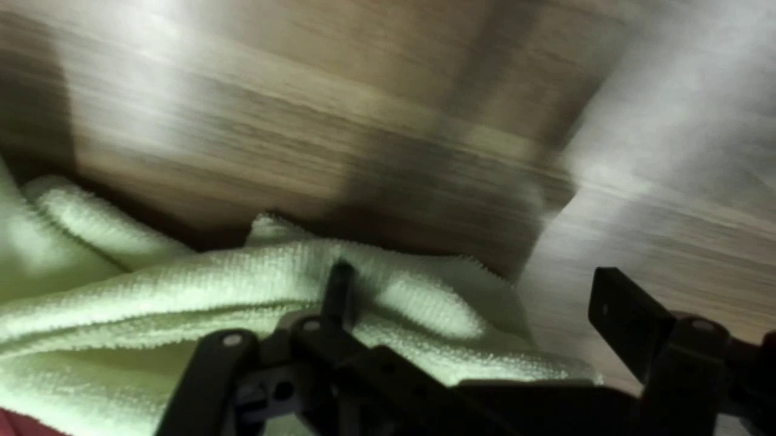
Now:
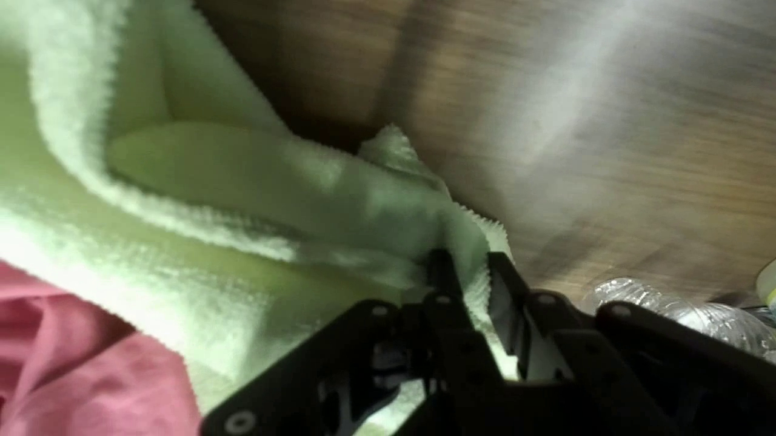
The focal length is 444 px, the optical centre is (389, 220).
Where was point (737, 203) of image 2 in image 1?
hidden
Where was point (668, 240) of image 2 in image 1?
hidden
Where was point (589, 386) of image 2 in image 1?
on the gripper
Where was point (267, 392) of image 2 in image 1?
on the gripper
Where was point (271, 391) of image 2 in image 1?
on the gripper
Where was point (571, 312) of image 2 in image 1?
on the gripper
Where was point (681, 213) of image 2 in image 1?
hidden
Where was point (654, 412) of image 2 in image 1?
on the gripper
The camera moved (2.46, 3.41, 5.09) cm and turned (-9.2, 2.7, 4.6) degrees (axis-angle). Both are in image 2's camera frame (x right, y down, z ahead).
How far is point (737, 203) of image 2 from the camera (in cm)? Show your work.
Same point in image 1: hidden, so can't triangulate
Estimated depth ≈ 20.6 cm
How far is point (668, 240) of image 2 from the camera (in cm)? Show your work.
Same point in image 1: hidden, so can't triangulate
Estimated depth ≈ 22.5 cm
